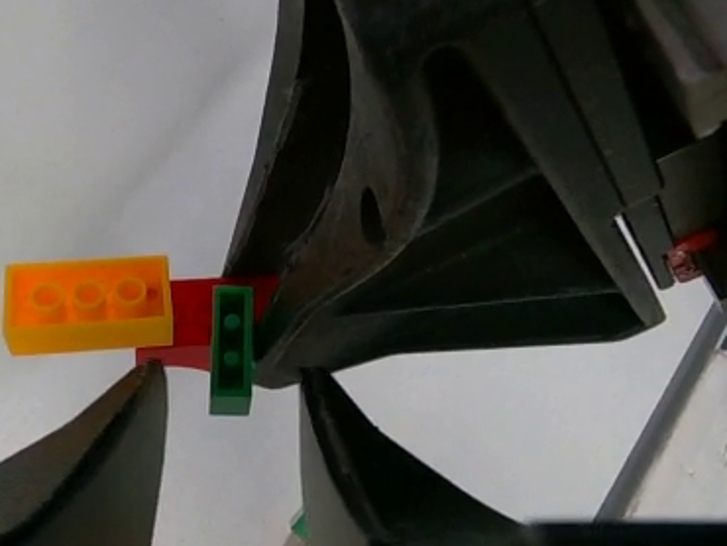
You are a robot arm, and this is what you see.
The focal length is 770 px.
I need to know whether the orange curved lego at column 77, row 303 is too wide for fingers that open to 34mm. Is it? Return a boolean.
False

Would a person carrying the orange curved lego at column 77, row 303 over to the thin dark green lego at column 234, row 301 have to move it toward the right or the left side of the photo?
right

